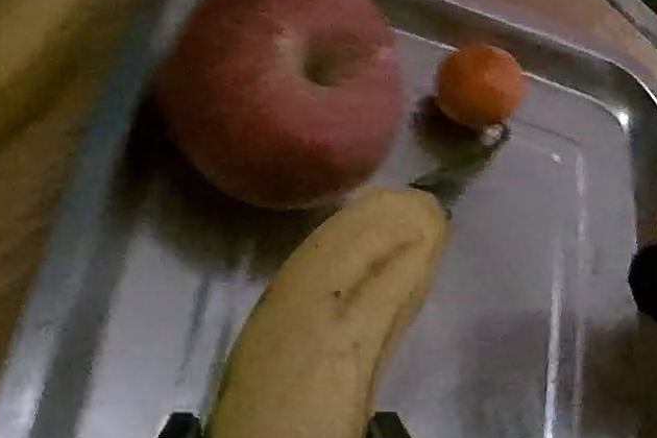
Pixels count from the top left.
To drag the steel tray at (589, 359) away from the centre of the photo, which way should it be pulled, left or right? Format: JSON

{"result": "right"}

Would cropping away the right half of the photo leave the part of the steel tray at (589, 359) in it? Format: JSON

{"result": "no"}

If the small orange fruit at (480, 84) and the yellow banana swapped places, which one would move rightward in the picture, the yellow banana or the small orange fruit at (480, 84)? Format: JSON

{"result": "the yellow banana"}

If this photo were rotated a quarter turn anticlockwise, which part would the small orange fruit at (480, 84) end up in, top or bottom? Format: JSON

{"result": "top"}

